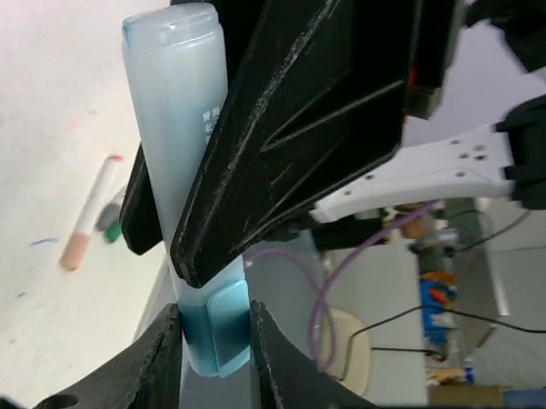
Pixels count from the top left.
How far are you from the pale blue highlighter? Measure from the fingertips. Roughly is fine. About 9 centimeters.
